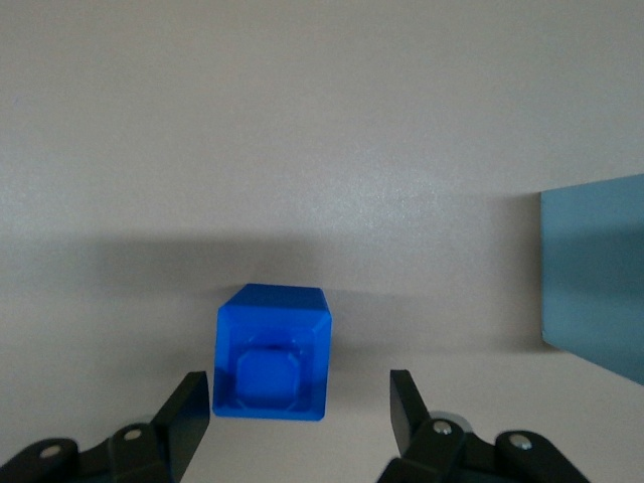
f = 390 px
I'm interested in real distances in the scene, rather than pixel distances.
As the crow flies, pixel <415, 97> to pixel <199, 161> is 5.1 in.
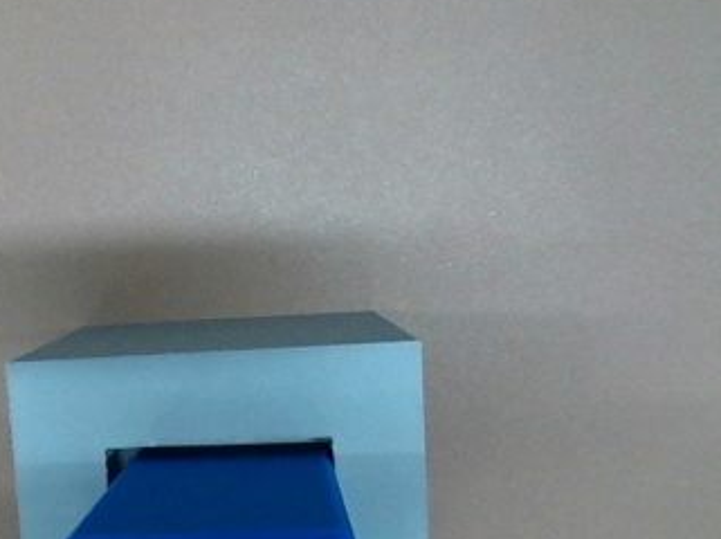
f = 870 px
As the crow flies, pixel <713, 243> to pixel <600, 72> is 2.5 in.
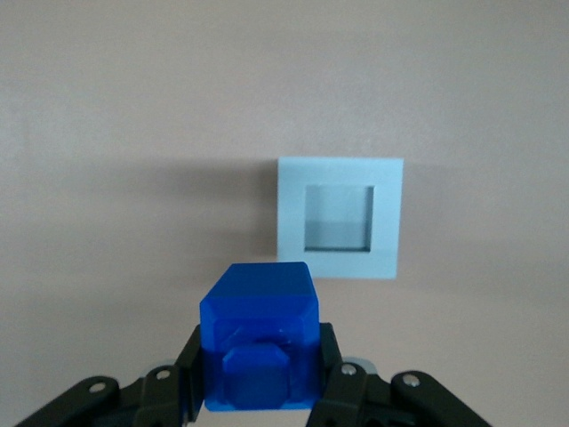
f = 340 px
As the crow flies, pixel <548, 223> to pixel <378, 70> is 8.8 in.
